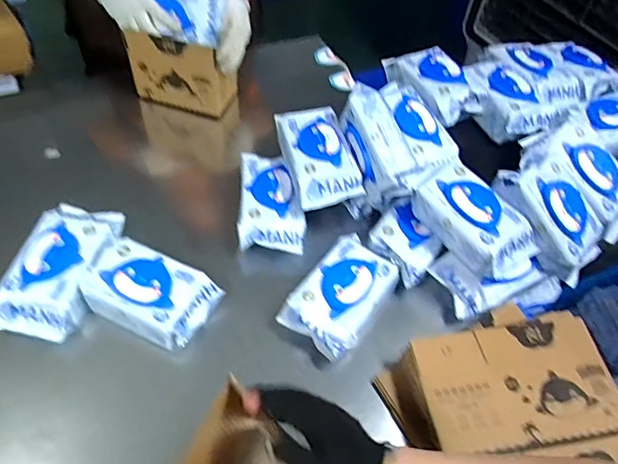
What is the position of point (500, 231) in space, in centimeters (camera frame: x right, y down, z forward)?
(30.1, -0.1, 75.0)

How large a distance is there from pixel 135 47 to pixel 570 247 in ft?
2.982

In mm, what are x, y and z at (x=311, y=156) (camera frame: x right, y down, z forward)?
(4, -131, 826)

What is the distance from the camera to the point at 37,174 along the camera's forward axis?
131.9 centimetres

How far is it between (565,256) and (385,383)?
36.0 cm

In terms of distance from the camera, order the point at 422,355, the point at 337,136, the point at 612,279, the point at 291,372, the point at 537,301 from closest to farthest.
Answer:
1. the point at 422,355
2. the point at 291,372
3. the point at 337,136
4. the point at 537,301
5. the point at 612,279

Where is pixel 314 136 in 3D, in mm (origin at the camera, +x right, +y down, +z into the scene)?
(9, -171, 853)

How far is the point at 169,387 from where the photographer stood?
2.677ft

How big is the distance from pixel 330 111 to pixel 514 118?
1.141 feet

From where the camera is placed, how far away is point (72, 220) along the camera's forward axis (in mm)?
782

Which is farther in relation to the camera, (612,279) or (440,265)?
(612,279)

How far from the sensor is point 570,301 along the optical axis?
4.320 ft

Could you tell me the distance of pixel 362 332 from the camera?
0.732 meters

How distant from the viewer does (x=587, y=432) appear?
2.128ft

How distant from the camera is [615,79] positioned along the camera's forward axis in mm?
1072

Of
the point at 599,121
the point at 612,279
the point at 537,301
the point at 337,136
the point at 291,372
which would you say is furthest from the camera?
the point at 612,279

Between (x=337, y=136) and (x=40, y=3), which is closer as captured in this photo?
(x=337, y=136)

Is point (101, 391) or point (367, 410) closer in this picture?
point (367, 410)

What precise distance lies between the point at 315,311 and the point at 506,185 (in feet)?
1.235

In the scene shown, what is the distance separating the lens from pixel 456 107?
929 mm

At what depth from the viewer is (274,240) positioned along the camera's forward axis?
814 mm

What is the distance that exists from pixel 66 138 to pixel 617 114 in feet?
4.462

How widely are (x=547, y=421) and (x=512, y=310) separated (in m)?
0.199
